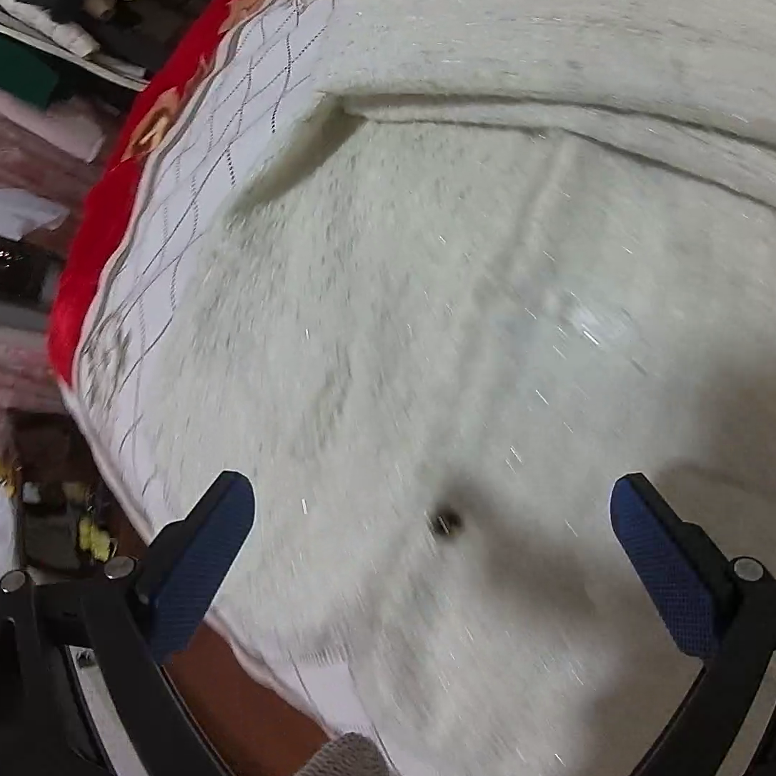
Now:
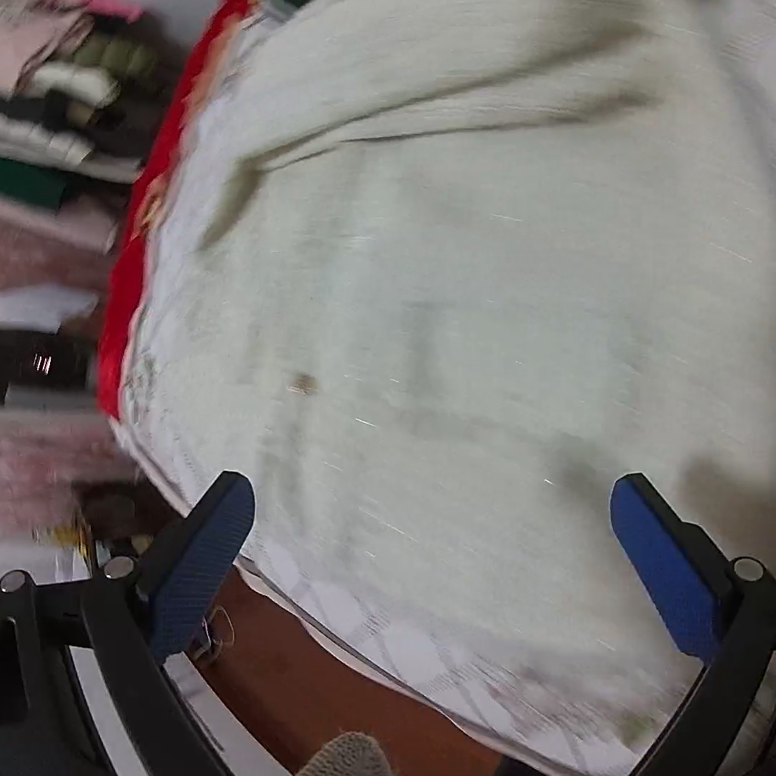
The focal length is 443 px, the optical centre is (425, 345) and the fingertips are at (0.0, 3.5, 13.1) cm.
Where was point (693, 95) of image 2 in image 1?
out of view
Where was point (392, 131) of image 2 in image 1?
[656, 153]
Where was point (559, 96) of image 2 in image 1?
out of view
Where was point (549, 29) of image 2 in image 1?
out of view
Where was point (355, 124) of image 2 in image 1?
[586, 113]
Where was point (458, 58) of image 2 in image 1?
out of view
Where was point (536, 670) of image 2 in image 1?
out of view
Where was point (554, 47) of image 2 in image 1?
out of view
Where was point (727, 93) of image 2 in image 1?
out of view
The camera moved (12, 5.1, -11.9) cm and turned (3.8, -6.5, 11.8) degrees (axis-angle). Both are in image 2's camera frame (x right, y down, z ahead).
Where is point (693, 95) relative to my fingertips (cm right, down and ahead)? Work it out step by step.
Match in image 1: out of view, so can't triangulate
Estimated depth ≈ 15.9 cm
Right of the camera ≈ 13.0 cm
Down from the camera ≈ -12.1 cm
From the fingertips = (right, down, depth) - fingertips = (13.0, -12.1, 15.9) - (0.0, 3.5, 13.1) = (13.0, -15.6, 2.8) cm
Between the fingers? no
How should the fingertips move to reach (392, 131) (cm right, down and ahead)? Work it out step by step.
Match in image 1: (656, 153)
Lens distortion: too large to triangulate
Estimated depth ≈ 27.1 cm
Right of the camera ≈ -2.2 cm
Down from the camera ≈ -14.3 cm
From the fingertips = (right, down, depth) - fingertips = (-2.2, -14.3, 27.1) - (0.0, 3.5, 13.1) = (-2.2, -17.8, 14.0) cm
Between the fingers? no
